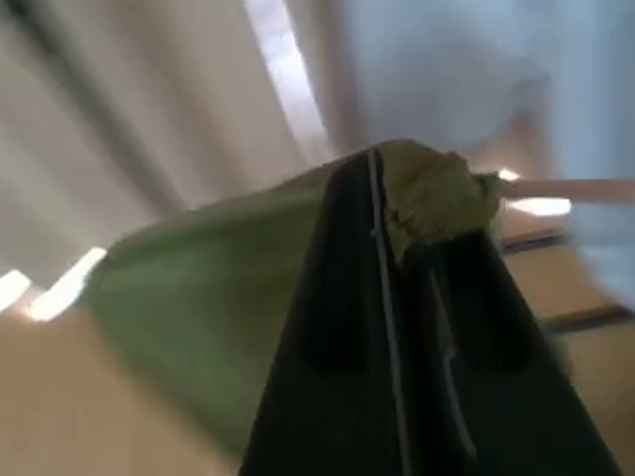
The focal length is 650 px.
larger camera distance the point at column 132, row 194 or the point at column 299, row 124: the point at column 132, row 194
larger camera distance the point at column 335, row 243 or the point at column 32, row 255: the point at column 32, row 255
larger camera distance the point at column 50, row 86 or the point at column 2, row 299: the point at column 2, row 299
